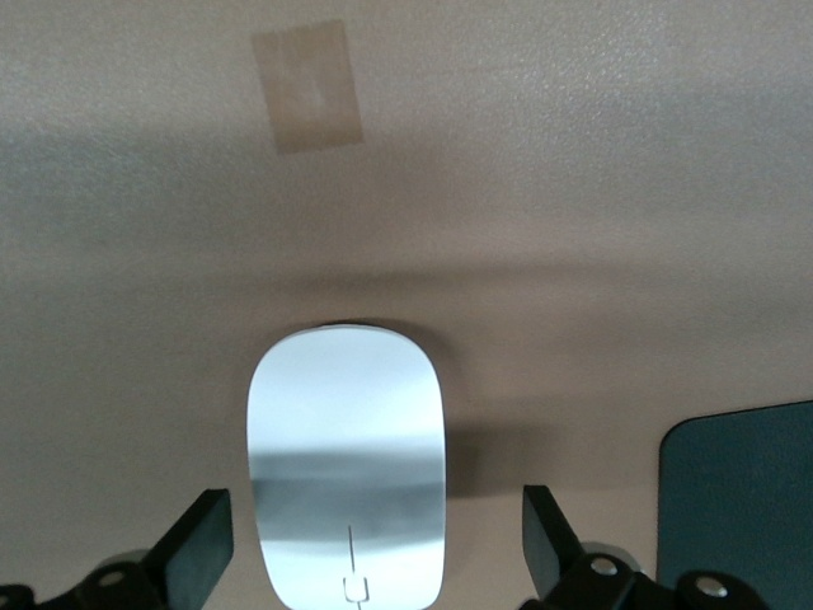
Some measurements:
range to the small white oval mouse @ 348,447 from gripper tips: 29 mm
